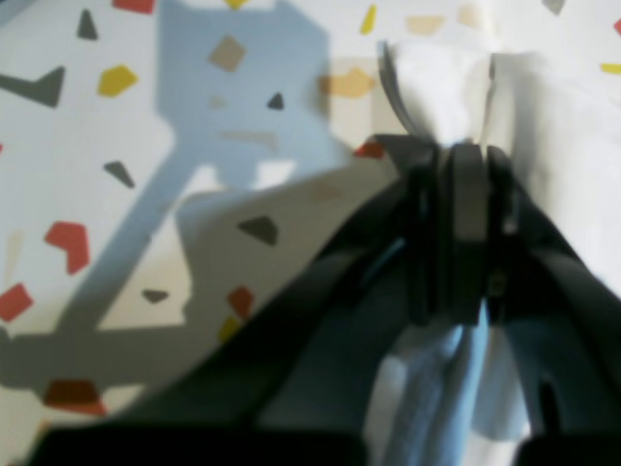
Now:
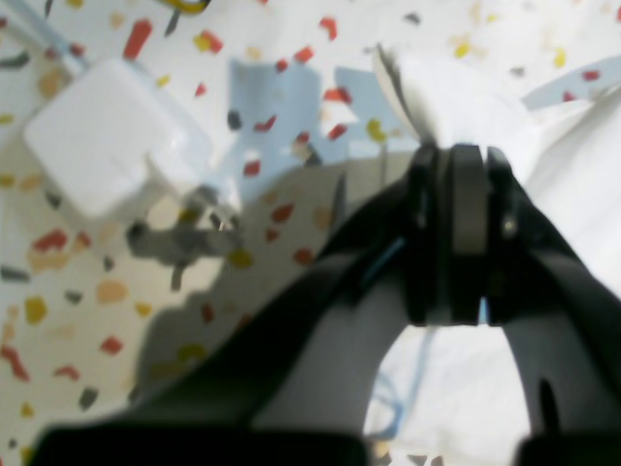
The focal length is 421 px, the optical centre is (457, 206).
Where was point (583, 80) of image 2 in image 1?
hidden
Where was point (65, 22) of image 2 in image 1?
out of view
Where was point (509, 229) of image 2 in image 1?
on the gripper
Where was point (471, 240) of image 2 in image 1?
moved
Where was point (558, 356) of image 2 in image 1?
on the gripper
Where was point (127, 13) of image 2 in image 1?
out of view
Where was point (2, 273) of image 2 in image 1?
out of view
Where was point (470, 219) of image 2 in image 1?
moved
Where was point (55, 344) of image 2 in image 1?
out of view
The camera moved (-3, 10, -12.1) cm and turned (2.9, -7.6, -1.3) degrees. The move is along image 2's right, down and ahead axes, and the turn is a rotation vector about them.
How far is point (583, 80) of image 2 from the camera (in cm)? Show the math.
Match in image 1: hidden, so can't triangulate
Depth ≈ 22.7 cm
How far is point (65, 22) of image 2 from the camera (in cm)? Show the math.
Match in image 1: out of view, so can't triangulate
Depth ≈ 20.7 cm
